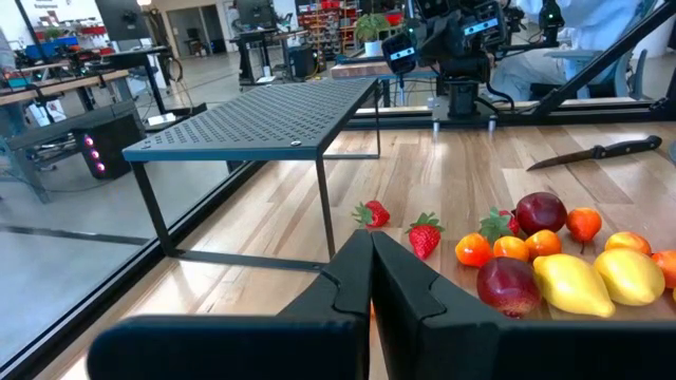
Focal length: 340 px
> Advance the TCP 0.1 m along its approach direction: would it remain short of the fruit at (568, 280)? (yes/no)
yes
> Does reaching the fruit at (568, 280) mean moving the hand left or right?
Right for the fruit at (568, 280).
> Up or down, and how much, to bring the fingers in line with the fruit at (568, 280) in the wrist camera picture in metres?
Move 0.102 m down.
